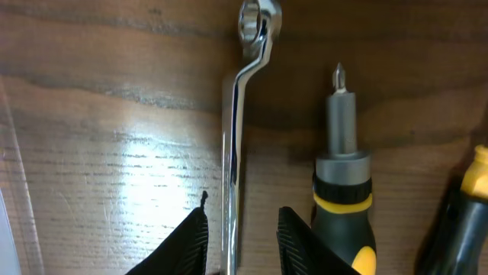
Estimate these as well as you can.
<question>Wedging a spacer between the black-and-yellow screwdriver @ [344, 176] and the silver wrench @ [235, 122], should it be placed just left or right of the black-and-yellow screwdriver @ [344, 176] in the image?</question>
<answer>Left</answer>
<question>Which side edge of the image is the black-and-yellow screwdriver @ [344, 176] not close to, left or right?</question>
<answer>Left</answer>
